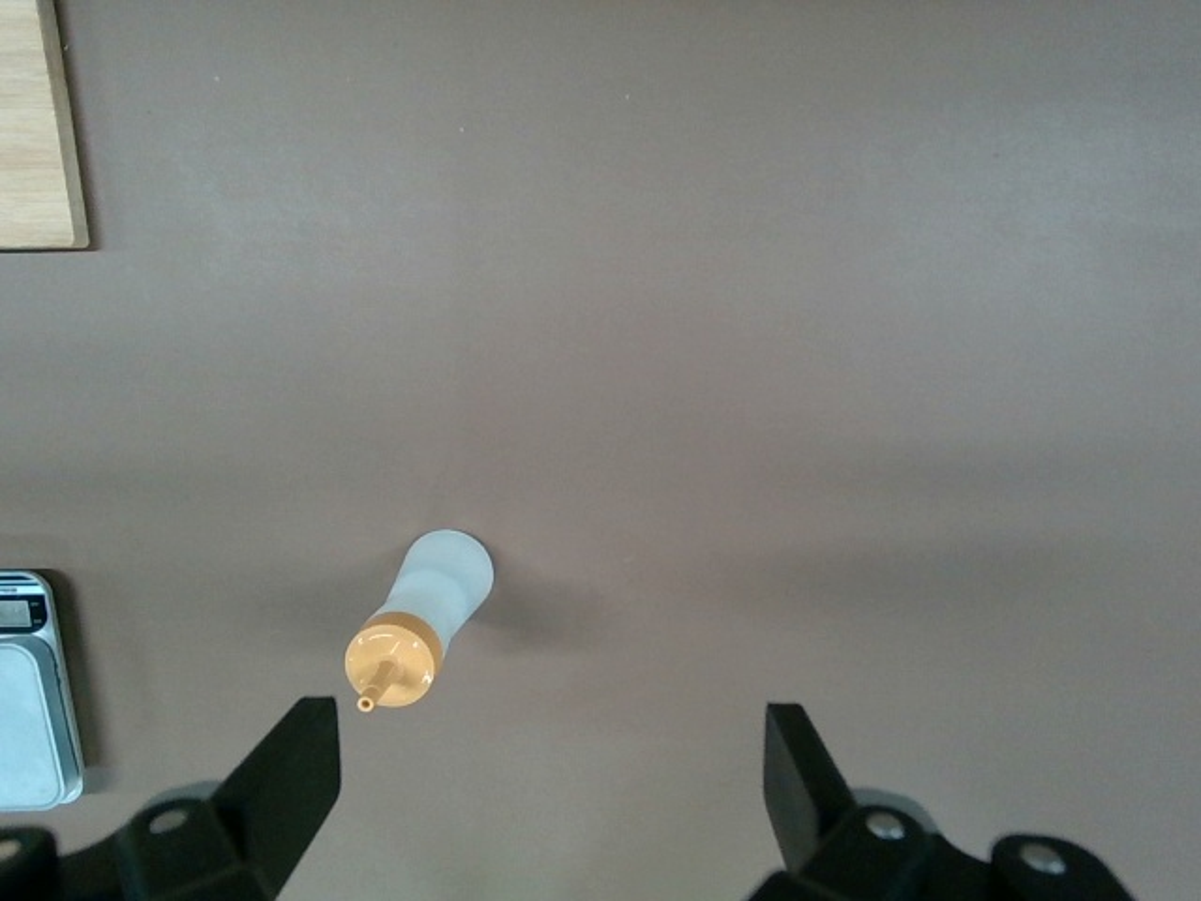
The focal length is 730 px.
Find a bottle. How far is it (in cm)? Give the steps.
Location: (443, 580)
Edge pixels: (385, 604), (447, 643)
Apparent size = √((447 - 385)² + (643 - 604)²) = 73 px
Actual size ≈ 4.5 cm
Distance from the camera = focal length · actual size / apparent size = 730 · 4.5 / 73 = 45.0 cm
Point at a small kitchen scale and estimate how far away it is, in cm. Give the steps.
Location: (40, 733)
Edge pixels: (41, 579), (41, 808)
Apparent size = 808 - 579 = 229 px
Actual size ≈ 19.0 cm
Distance from the camera = focal length · actual size / apparent size = 730 · 19.0 / 229 = 60.6 cm
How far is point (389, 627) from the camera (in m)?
0.418
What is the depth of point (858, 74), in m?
0.500
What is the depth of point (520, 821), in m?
0.623
